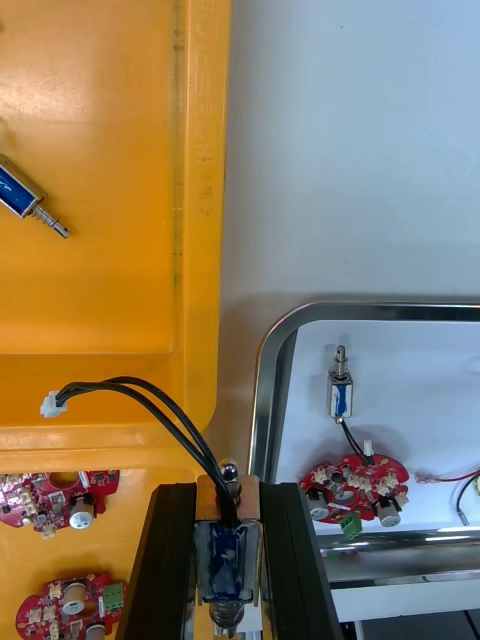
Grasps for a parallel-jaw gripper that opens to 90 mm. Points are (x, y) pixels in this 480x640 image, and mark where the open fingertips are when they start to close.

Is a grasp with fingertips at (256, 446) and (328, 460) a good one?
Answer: No

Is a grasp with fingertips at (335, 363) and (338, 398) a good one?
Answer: No

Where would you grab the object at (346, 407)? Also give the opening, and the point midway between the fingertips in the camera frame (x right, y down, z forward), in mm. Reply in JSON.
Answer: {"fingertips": [[310, 382], [360, 380]], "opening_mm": 38, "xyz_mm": [75, 50, 279]}

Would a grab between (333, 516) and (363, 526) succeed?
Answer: Yes

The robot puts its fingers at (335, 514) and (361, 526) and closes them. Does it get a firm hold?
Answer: Yes

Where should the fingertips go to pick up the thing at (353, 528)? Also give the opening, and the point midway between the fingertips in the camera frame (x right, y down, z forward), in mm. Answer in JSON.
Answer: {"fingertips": [[330, 512], [367, 528]], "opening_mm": 43, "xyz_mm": [100, 177, 328]}

